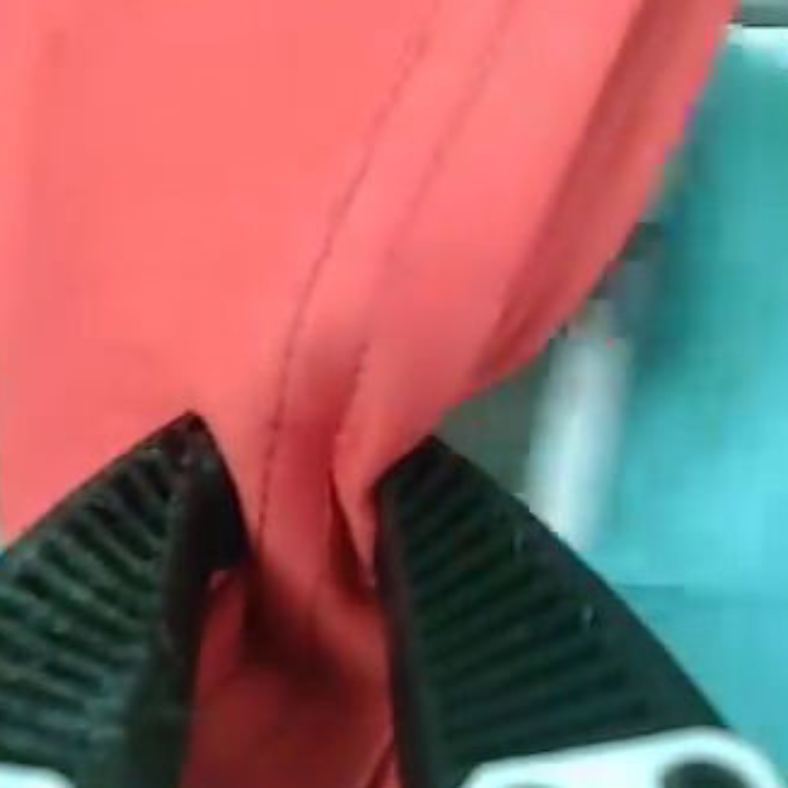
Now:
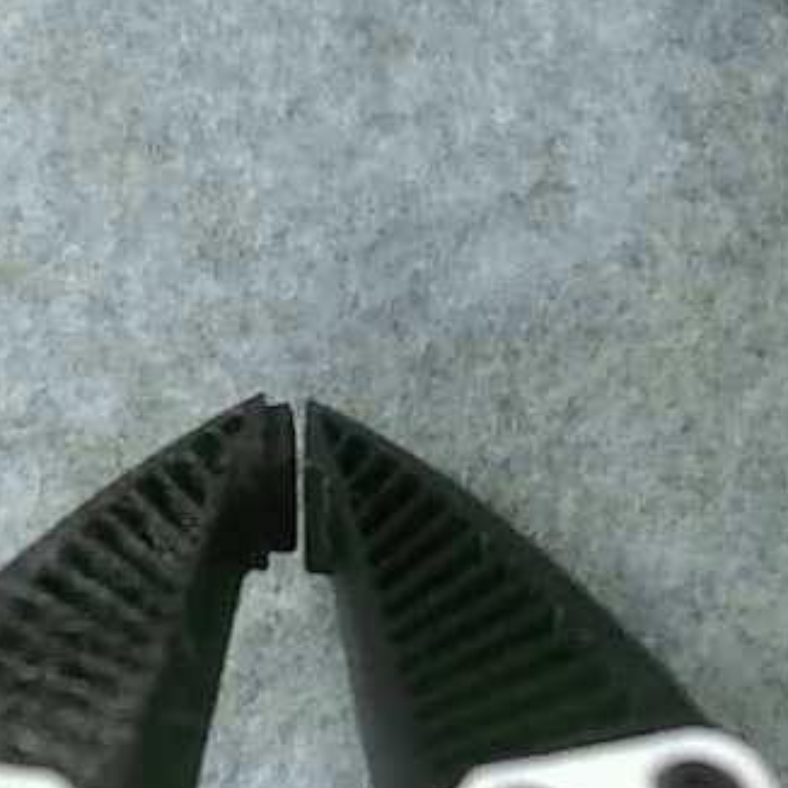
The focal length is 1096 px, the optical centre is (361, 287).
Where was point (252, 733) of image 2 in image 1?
out of view
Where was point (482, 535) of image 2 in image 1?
on the gripper
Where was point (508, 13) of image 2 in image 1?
hidden
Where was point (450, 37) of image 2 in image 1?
hidden
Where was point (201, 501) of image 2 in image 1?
on the gripper
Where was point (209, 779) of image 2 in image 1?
out of view
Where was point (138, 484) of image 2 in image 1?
on the gripper
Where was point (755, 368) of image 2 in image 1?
out of view
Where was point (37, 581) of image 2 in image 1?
on the gripper
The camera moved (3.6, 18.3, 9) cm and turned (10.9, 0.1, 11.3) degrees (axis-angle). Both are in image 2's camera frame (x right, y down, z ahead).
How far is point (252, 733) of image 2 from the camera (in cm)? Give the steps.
Match in image 1: out of view, so can't triangulate
Depth ≈ 13.4 cm
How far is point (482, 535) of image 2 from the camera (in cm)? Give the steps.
Match in image 1: it moves with the camera, so can't triangulate
Depth ≈ 10.4 cm
